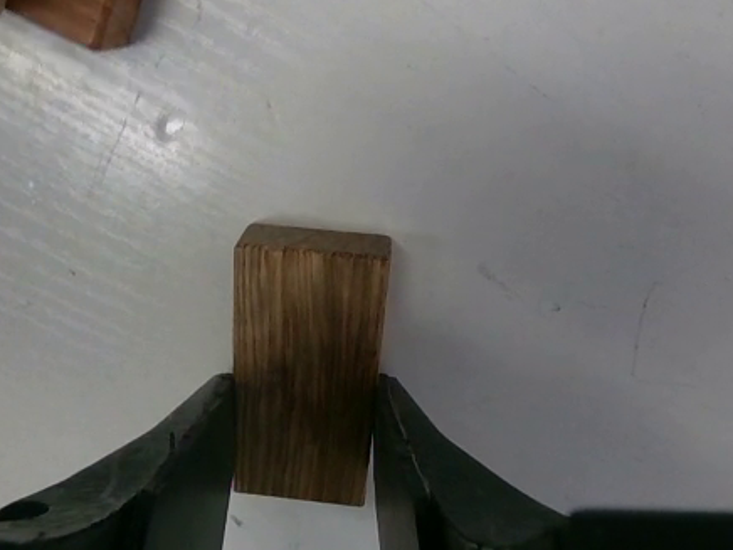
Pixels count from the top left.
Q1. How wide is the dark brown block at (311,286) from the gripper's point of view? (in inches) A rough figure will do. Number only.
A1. 1

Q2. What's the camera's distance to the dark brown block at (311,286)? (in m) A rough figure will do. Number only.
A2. 0.12

